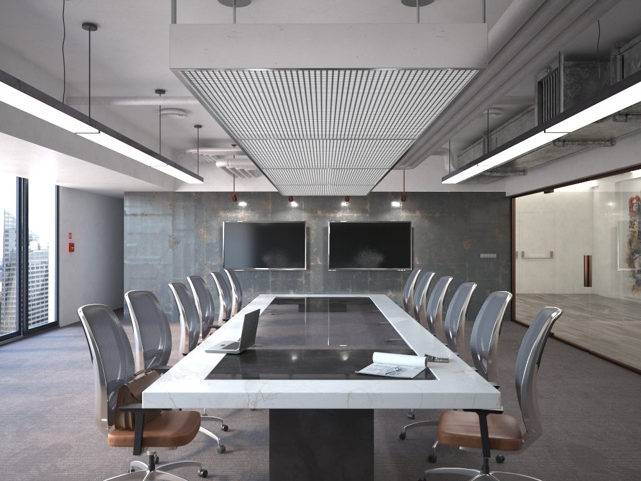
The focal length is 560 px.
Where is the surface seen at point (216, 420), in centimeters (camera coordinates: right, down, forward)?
(-84, 146, 450)

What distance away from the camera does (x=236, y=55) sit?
7.85 ft

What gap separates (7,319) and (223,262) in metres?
3.76

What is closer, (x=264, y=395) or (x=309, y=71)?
(x=309, y=71)

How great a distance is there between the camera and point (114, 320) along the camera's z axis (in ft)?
11.4

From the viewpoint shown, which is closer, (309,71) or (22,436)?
(309,71)

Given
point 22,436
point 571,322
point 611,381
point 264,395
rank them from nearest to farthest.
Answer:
point 264,395, point 22,436, point 611,381, point 571,322

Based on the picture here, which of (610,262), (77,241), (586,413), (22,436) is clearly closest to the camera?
(22,436)

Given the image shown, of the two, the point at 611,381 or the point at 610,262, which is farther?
the point at 610,262

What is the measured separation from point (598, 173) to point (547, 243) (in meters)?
2.16

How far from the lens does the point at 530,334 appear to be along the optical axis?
3275 millimetres

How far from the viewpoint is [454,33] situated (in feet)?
7.84

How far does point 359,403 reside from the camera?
2935 millimetres

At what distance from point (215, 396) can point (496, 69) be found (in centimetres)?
297

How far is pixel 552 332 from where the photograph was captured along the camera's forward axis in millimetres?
8972

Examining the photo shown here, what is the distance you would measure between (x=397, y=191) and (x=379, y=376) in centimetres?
787

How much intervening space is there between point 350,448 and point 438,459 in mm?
973

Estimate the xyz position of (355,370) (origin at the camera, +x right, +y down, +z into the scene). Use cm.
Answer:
(22, 81, 346)

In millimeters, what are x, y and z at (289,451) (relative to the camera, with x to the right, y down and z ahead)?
(-185, 1255, 3308)

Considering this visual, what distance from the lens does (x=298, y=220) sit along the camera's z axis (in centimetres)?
1091

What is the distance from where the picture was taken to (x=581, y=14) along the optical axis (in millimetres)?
3149

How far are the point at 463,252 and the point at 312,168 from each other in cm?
605

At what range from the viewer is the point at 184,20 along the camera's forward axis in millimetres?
4531
